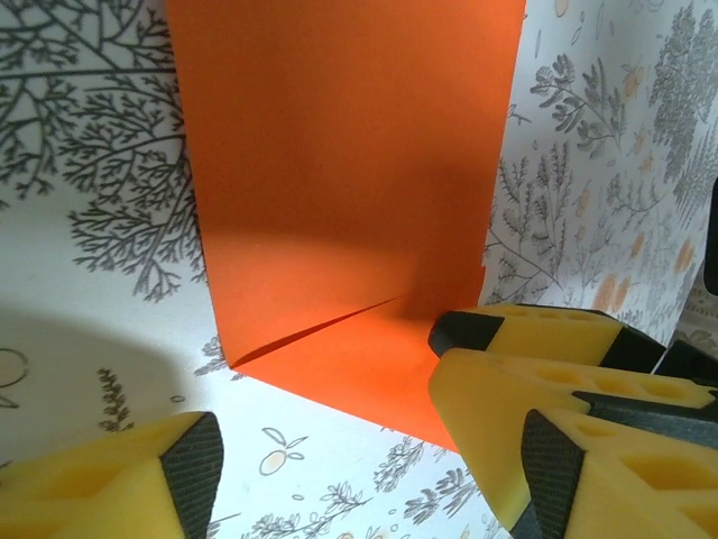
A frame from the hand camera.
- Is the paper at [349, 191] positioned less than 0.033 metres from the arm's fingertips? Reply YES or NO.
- NO
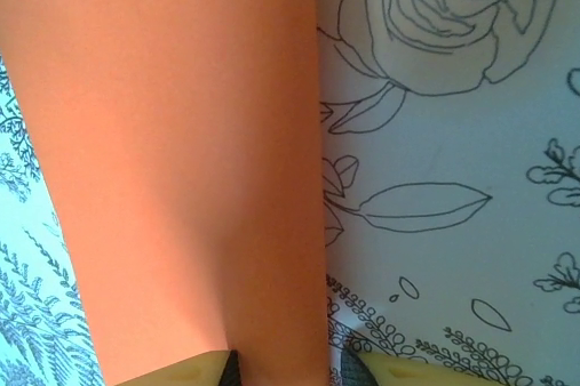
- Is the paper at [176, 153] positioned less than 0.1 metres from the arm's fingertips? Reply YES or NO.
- YES
